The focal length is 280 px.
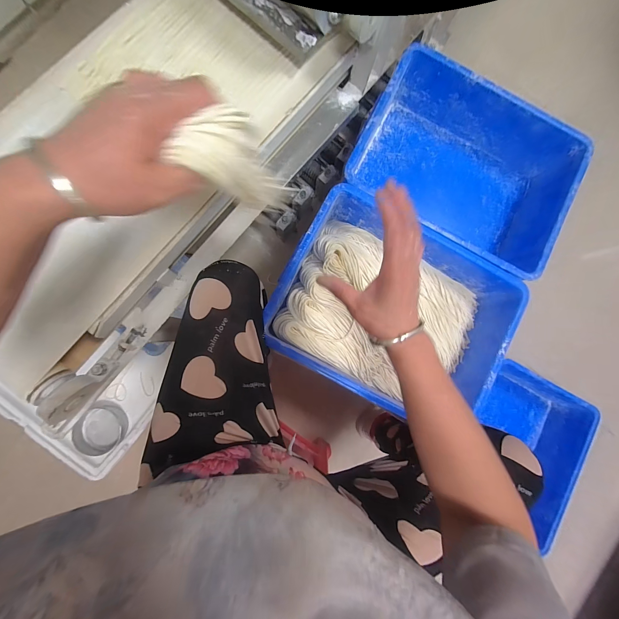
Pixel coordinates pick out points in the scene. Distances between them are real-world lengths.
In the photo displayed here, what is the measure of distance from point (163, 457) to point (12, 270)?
30.8cm

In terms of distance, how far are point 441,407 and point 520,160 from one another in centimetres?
70.0

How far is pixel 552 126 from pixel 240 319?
28.62 inches

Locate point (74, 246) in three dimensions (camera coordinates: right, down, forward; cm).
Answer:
(-35.9, -9.7, 42.3)

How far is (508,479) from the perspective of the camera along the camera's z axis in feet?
0.920

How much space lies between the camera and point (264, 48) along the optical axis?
18.77 inches

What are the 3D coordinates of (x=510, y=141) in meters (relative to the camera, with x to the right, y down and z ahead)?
(0.463, -0.388, 0.639)

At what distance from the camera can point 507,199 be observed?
2.223 ft

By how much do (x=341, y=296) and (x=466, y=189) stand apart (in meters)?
0.586

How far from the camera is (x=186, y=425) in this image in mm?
385

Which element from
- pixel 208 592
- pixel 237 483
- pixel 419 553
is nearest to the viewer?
pixel 208 592

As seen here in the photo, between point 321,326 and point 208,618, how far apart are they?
0.421 meters

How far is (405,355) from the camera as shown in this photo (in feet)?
0.940

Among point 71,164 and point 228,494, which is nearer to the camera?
point 71,164

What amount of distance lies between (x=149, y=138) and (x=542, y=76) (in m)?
1.542

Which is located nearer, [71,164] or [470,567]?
[71,164]

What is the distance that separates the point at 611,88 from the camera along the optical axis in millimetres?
1042

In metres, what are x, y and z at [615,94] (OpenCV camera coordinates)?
(1.160, -0.817, 1.049)

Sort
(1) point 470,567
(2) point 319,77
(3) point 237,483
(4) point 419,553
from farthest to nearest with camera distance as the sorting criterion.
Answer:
1. (2) point 319,77
2. (4) point 419,553
3. (1) point 470,567
4. (3) point 237,483

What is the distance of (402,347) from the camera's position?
0.286m

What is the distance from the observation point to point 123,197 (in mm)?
180

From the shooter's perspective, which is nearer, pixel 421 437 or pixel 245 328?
pixel 421 437

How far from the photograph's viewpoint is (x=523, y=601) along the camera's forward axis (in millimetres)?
209
